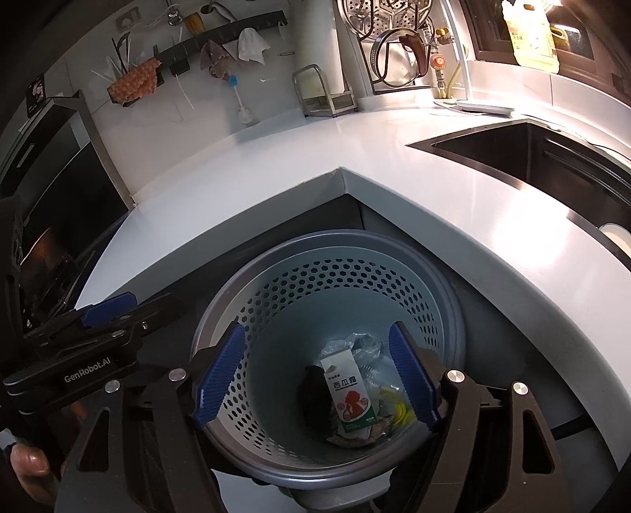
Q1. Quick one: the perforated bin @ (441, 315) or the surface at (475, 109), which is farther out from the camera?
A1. surface at (475, 109)

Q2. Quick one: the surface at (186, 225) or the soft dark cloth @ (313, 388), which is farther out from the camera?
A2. soft dark cloth @ (313, 388)

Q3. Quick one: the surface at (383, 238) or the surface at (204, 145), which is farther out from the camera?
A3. surface at (204, 145)

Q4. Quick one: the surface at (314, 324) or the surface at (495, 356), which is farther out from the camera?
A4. surface at (314, 324)

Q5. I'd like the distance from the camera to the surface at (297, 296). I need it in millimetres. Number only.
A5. 349

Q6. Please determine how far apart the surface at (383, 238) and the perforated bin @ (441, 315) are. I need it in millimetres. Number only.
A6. 104

